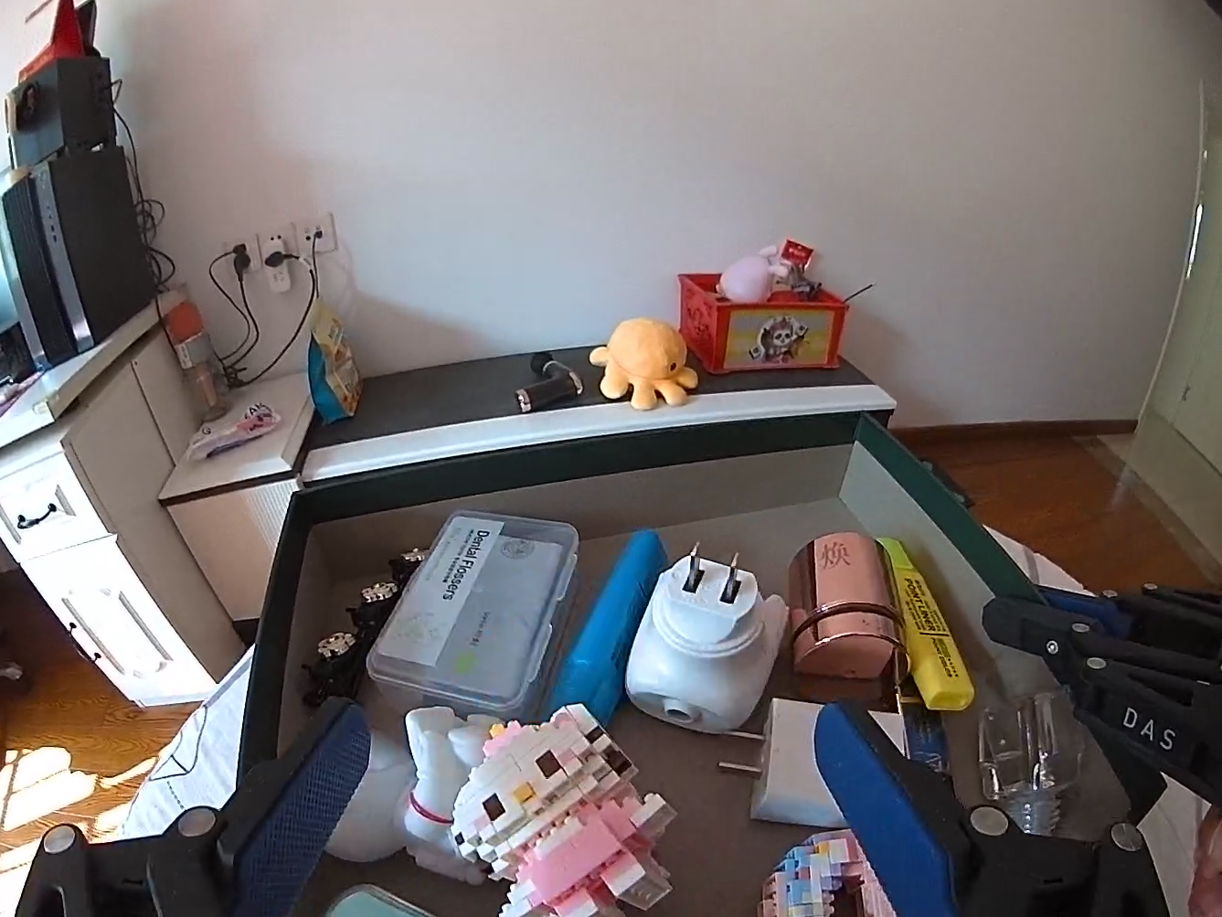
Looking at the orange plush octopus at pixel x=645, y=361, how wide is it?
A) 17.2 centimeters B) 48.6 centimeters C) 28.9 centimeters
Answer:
A
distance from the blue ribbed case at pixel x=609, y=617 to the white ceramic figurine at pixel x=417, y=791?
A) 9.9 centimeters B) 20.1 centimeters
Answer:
A
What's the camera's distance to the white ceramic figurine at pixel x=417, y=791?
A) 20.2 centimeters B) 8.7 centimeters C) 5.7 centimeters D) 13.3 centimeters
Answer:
D
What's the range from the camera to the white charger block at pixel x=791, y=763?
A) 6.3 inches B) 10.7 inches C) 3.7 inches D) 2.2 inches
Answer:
A
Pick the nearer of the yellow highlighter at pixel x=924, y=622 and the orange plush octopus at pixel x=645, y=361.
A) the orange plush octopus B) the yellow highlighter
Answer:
B
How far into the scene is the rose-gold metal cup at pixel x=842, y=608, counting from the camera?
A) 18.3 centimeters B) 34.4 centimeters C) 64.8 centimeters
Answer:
A
